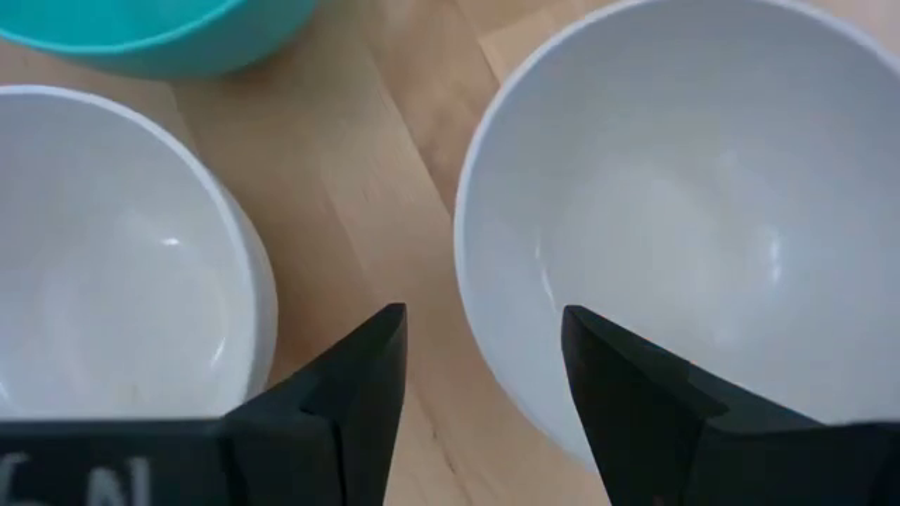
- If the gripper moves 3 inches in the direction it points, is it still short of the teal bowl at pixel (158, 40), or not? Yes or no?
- No
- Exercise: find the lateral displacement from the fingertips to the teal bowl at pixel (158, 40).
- 3.7 inches left
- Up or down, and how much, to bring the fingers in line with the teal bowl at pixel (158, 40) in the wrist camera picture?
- 2.6 inches up
